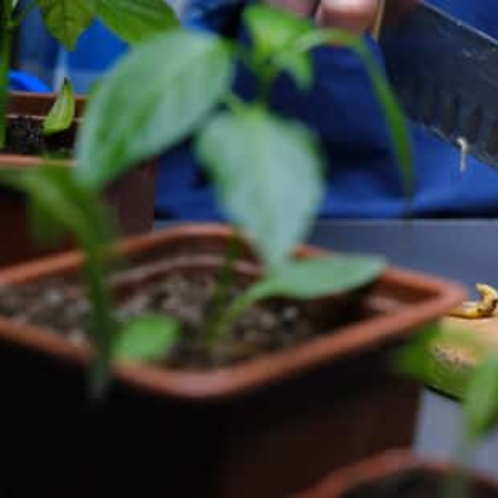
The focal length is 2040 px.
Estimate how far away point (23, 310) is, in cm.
67.5
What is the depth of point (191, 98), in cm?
62.8
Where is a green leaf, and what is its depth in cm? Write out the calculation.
Position in the image: (304, 283)
Edges: (216, 323), (383, 259)
Apparent size = sqrt((383 - 216)**2 + (323 - 259)**2) = 179 px
Real size ~ 5.8 cm
Depth = focal length * real size / apparent size = 2040 * 5.8 / 179 = 66.1 cm
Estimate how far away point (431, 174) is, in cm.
136.7
